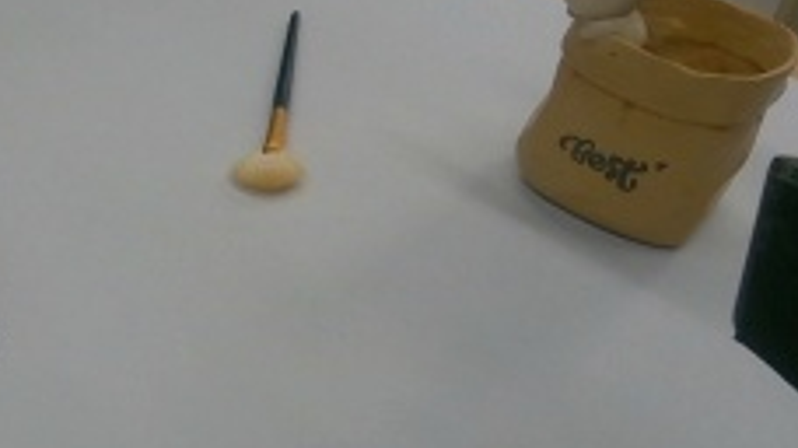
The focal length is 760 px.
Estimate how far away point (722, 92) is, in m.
0.250
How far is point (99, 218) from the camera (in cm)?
29.9
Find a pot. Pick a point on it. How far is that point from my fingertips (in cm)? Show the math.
Where the fingertips would meet: at (367, 250), depth ~ 11.2 cm
Pot: at (656, 110), depth ~ 26.1 cm
Forward = object depth - fingertip depth = 26.1 - 11.2 = 14.9 cm
Right of the fingertips ~ 11.1 cm
Down from the fingertips ~ -4.0 cm
Straight-line distance = sqrt(forward**2 + right**2 + down**2) = sqrt(14.9**2 + 11.1**2 + (-4.0)**2) = 19.0 cm
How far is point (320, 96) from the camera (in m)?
0.376
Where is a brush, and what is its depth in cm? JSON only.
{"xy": [278, 110], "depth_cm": 34.9}
